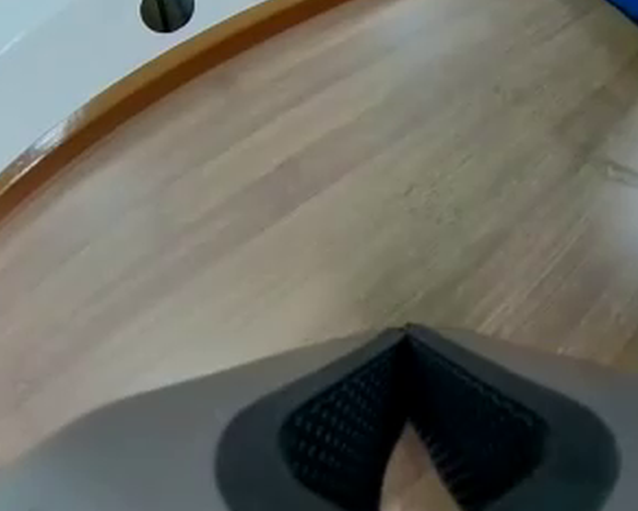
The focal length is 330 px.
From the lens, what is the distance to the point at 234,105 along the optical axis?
5.58 inches

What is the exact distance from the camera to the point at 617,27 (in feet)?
0.384

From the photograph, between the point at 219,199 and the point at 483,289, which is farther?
the point at 219,199

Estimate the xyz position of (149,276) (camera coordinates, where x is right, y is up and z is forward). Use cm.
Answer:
(-6.7, -1.0, 13.3)

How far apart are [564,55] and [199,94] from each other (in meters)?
0.191

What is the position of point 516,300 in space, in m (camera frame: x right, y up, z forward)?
(0.070, -0.020, 0.109)

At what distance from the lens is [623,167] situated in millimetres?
106

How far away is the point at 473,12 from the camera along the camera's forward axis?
0.134 metres

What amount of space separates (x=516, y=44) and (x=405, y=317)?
148 millimetres

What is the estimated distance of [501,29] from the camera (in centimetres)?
12.9

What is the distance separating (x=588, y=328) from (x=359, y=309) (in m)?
0.087

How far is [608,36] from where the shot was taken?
0.117 metres

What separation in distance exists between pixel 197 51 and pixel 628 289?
217 millimetres

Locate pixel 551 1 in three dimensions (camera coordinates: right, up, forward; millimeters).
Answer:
(138, 151, 128)

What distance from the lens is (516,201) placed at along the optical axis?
0.114 m

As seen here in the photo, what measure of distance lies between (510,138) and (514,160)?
0.036ft

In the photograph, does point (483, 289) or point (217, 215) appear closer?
point (483, 289)

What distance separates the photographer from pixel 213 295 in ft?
0.419

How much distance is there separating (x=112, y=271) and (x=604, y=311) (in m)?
0.196

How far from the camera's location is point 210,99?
0.473 ft
